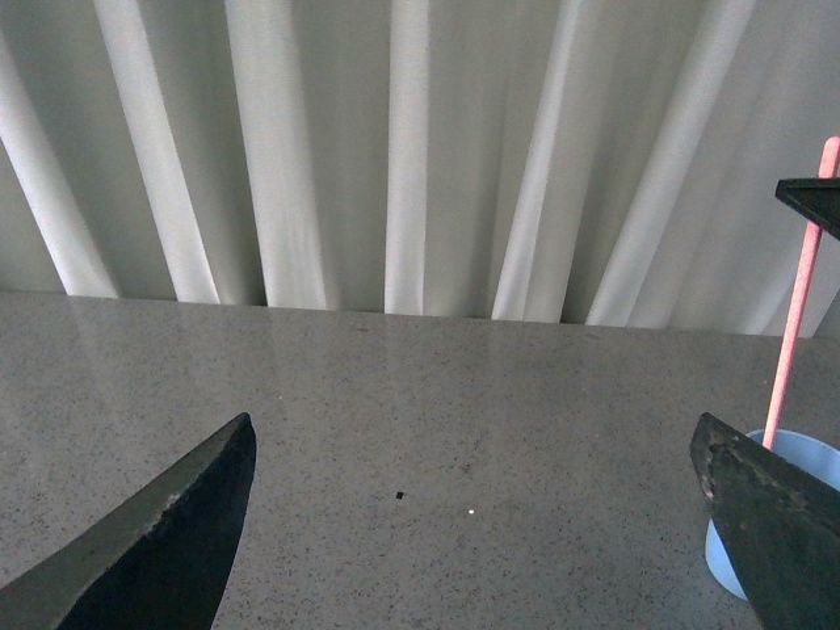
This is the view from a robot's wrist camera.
Lining my fingers up with the blue cup takes a sideways move of 25 cm right.
For the fingers to point right at the blue cup, the wrist-cam view says move down.
Along the gripper's pointing direction, the blue cup lies ahead of the fingertips by 18 cm.
